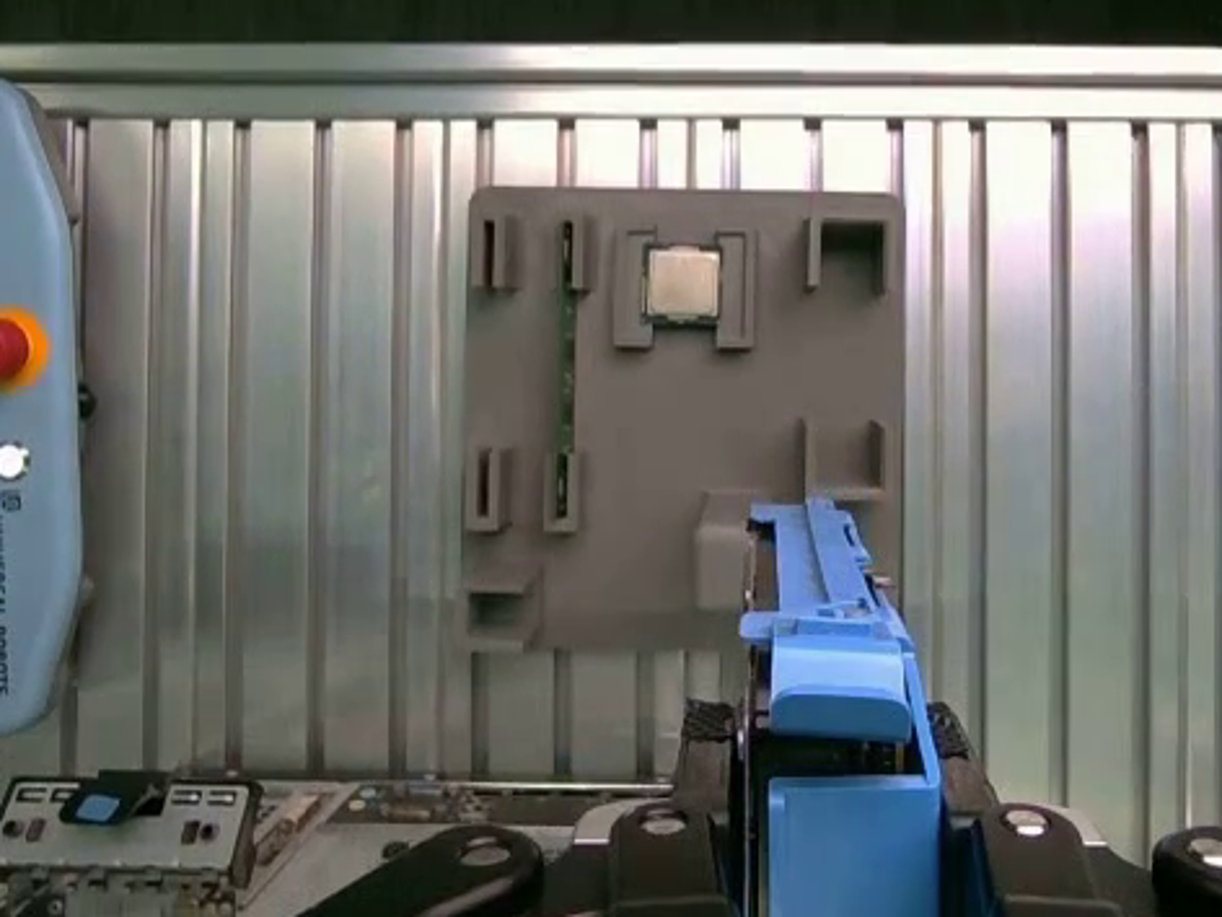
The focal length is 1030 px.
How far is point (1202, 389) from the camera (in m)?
0.492
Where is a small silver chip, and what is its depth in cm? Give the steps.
Location: (684, 275)
Edge pixels: (682, 247), (682, 322)
Span in the image = 322 - 247 = 75 px
Real span ~ 3.4 cm
Distance = focal length * real span / span in the image = 1030 * 3.4 / 75 = 46.7 cm
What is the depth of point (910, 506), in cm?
49.1
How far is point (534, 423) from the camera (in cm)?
48.1
